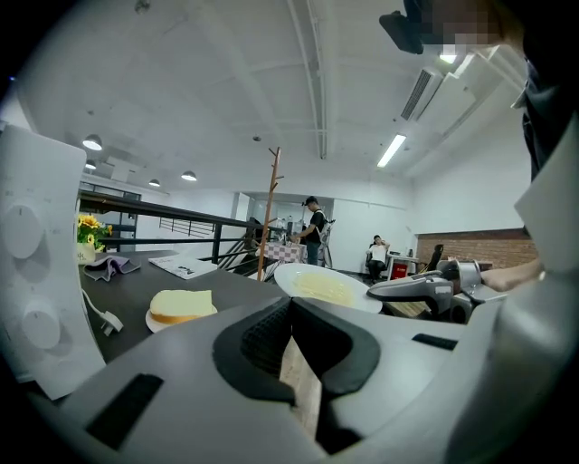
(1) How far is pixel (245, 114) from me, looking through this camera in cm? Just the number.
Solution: 251
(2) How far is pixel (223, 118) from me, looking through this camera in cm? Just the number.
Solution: 258
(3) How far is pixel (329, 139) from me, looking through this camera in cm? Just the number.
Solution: 295
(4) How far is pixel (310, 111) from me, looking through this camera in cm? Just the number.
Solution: 229
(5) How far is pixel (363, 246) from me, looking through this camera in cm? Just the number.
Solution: 361
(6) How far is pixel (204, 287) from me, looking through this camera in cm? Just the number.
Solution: 38
